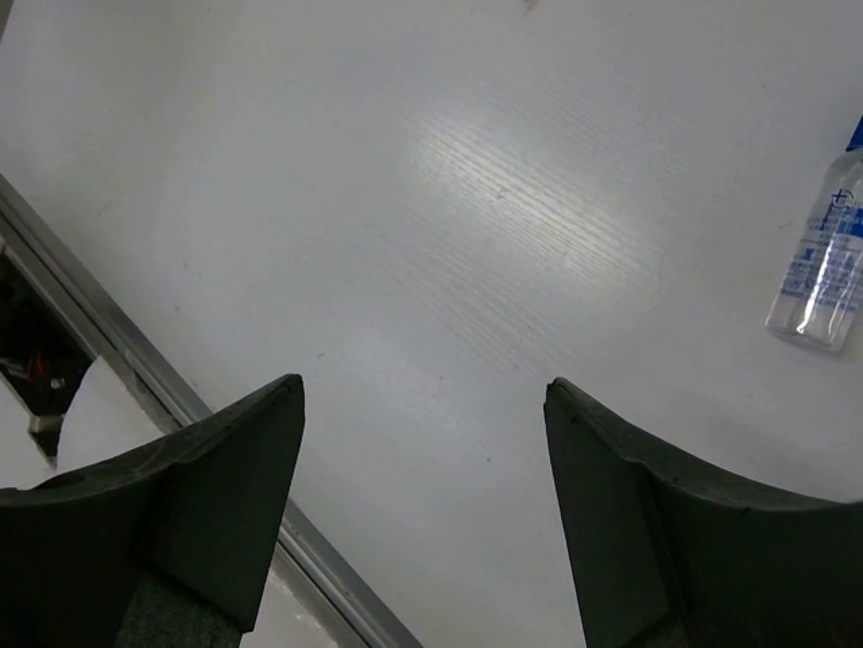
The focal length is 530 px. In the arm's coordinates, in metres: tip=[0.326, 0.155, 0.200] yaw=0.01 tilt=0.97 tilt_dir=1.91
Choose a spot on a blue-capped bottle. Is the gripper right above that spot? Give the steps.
Blue-capped bottle: pixel (816, 304)
Spot straight below the gripper: (566, 360)
Offset right in the image ≈ 0.120 m
Offset up in the image ≈ 0.029 m
Image right, in the arm's axes = (cos(yaw), sin(yaw)) = (cos(0.01), sin(0.01)) = (1.000, 0.010)
Image up, in the arm's axes = (-sin(yaw), cos(yaw)) = (-0.010, 1.000)
Move = offset right * image right + offset up * image up = 0.120 * (1.000, 0.010) + 0.029 * (-0.010, 1.000) = (0.120, 0.030) m
Target = tip + move = (0.326, 0.155) + (0.120, 0.030) = (0.446, 0.185) m
Length of the move = sqrt(0.120^2 + 0.030^2) = 0.124 m
Lined up (within 0.02 m)? 0.124 >= 0.02, so no
